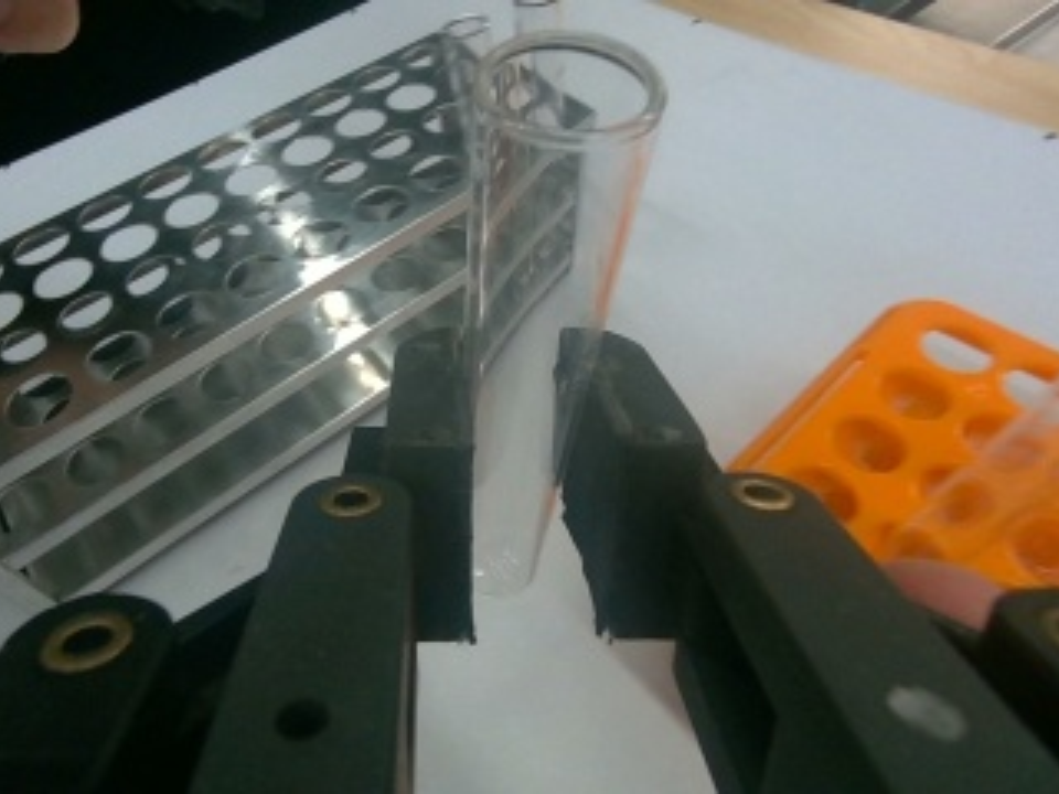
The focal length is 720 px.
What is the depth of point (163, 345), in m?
0.204
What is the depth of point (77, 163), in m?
0.406
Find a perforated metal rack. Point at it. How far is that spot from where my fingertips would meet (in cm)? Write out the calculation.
Where the fingertips would meet: at (518, 451), depth ~ 11.2 cm
Perforated metal rack: at (104, 372), depth ~ 20.1 cm
Forward = object depth - fingertip depth = 20.1 - 11.2 = 8.9 cm
Right of the fingertips ~ -10.9 cm
Down from the fingertips ~ -1.6 cm
Total distance = sqrt(forward**2 + right**2 + down**2) = sqrt(8.9**2 + (-10.9)**2 + (-1.6)**2) = 14.2 cm
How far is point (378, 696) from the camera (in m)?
0.051
